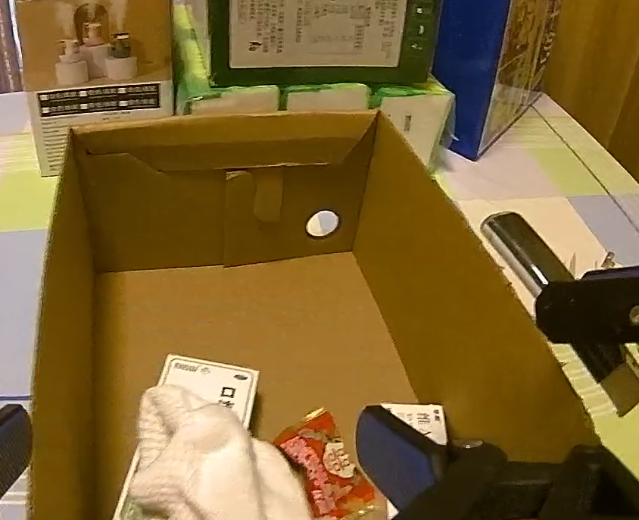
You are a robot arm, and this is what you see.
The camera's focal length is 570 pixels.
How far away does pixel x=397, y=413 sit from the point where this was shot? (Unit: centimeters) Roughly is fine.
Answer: 33 centimeters
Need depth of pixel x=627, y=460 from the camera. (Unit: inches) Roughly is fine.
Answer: 14 inches
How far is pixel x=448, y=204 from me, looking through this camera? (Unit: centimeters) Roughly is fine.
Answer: 31 centimeters
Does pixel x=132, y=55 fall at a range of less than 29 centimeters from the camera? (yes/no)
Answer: No
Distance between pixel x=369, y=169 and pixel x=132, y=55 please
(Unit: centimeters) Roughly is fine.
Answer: 22 centimeters
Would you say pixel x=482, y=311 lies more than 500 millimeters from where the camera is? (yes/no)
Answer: No
